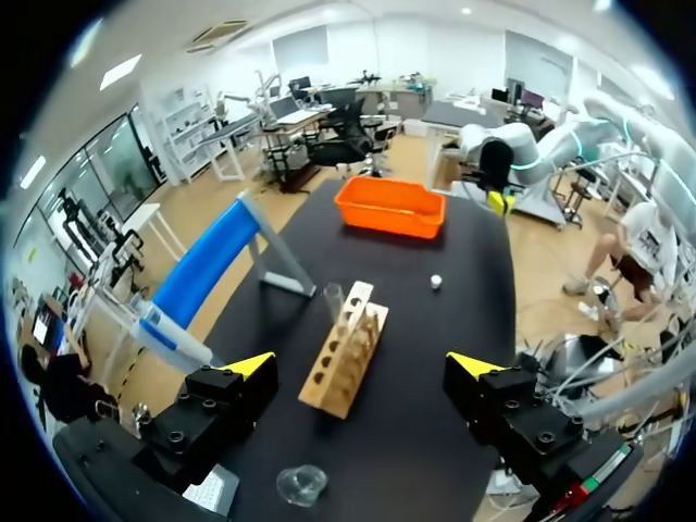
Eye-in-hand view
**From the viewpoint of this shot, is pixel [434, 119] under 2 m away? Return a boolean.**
True

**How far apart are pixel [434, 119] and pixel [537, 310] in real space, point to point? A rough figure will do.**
Roughly 1.6 m

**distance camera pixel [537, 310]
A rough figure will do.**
Roughly 1.2 m

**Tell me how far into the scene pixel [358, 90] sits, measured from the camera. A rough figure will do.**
Roughly 3.0 m

